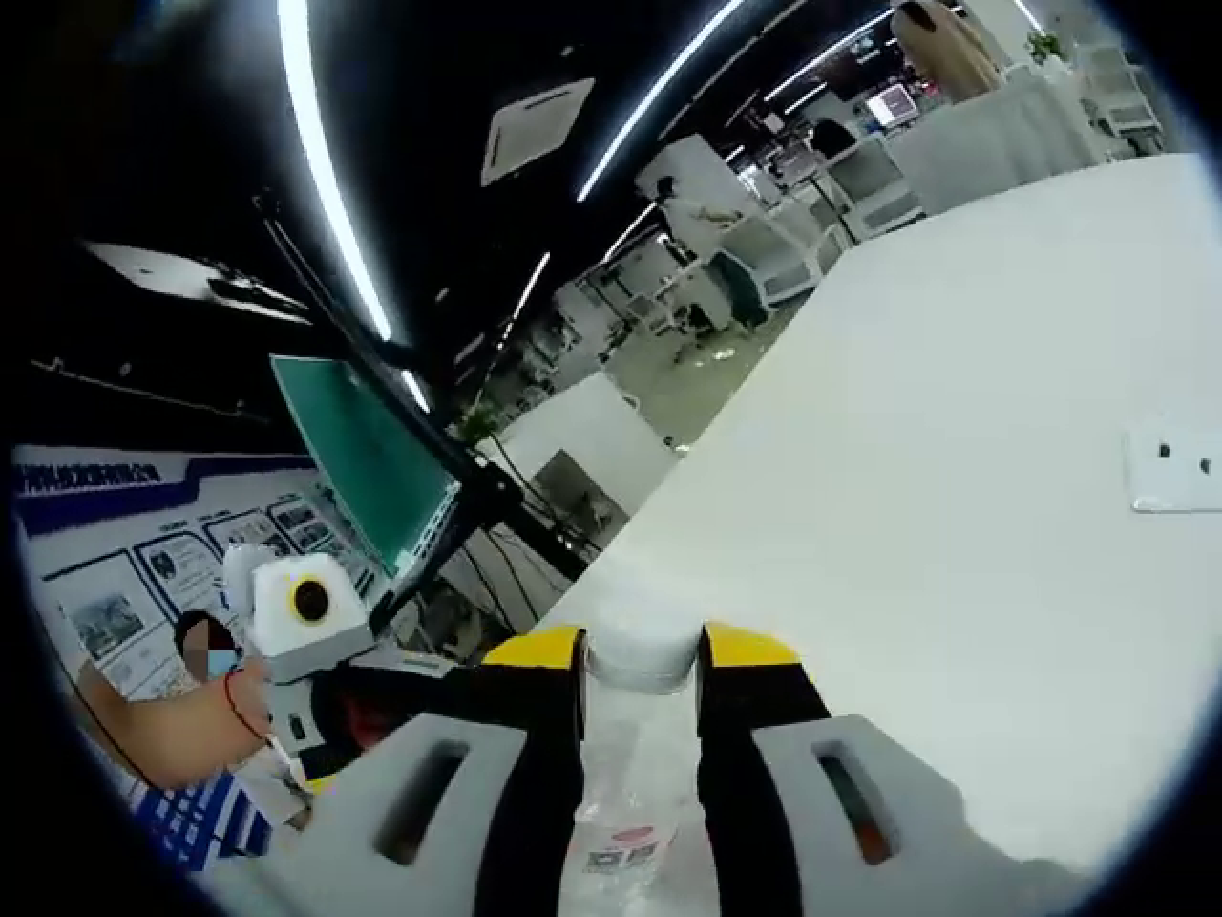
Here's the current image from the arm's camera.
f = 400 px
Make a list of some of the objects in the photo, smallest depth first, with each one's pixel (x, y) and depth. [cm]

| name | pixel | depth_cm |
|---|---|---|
| green board | [382, 476] | 39.8 |
| white office chair | [879, 199] | 159.0 |
| white office chair | [787, 255] | 185.0 |

